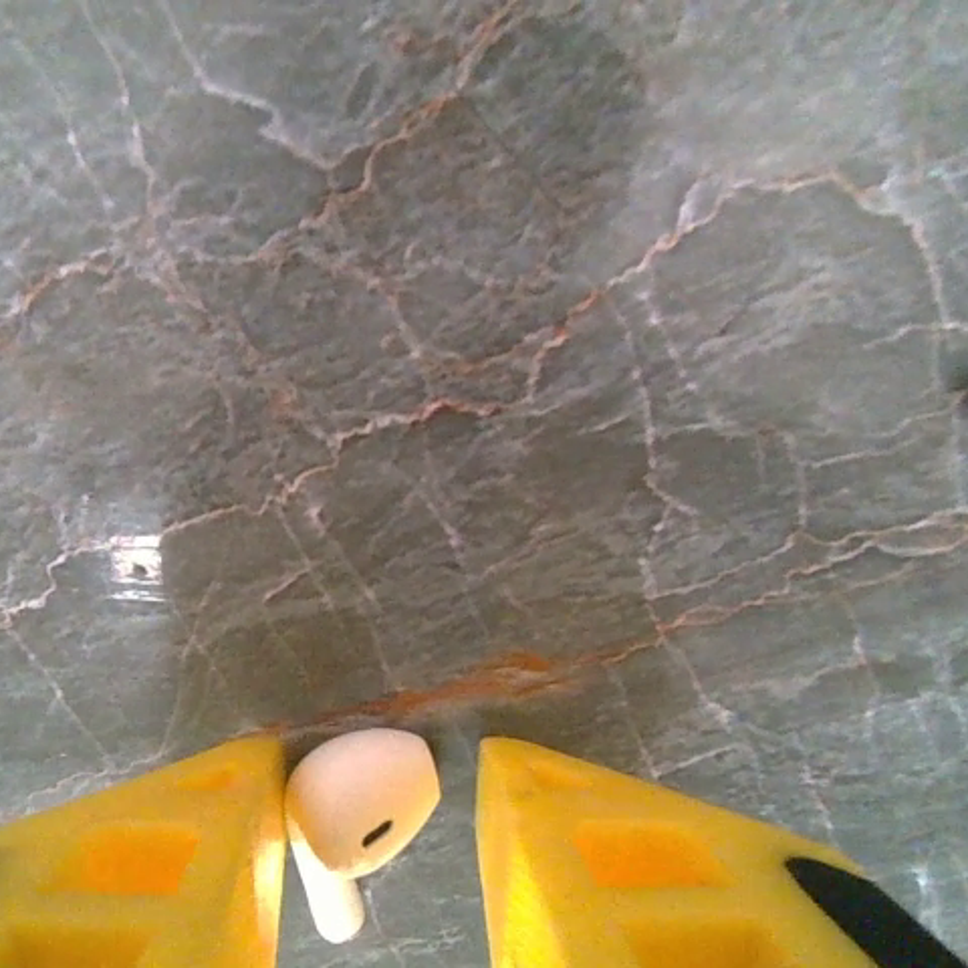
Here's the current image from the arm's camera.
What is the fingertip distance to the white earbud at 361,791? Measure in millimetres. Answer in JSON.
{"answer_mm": 7}

